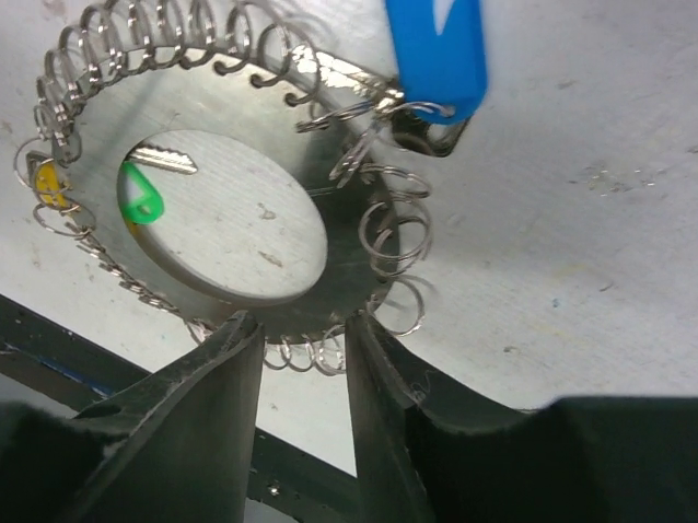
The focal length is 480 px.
Input: To move the green tag at column 141, row 200 farther from the middle of the picture, which way would it have to go, right or left?
[a] right
[b] left
Output: [b]
Input: Which fits the blank to make this true, closer to or farther from: 'the blue tag at column 438, row 48 is ___ the camera than the yellow tag at column 47, row 181'?
[a] closer to
[b] farther from
Output: [a]
Input: Suppose someone stood far beyond both objects, looking straight back toward the camera. Which would be farther from them, the blue tag at column 438, row 48 or the yellow tag at column 47, row 181?
[a] the blue tag
[b] the yellow tag
Output: [a]
Input: Counting pixel columns from the left edge, does the yellow tag at column 47, row 181 come after the middle column?
[a] yes
[b] no
Output: [b]
Input: Suppose someone rolled the blue tag at column 438, row 48 directly at the yellow tag at column 47, row 181. Would it head toward the right or left of the photo?
[a] right
[b] left
Output: [b]
Input: If a push sent the green tag at column 141, row 200 sliding toward the blue tag at column 438, row 48, which direction would it head from the camera's viewpoint, left or right?
[a] left
[b] right
Output: [b]
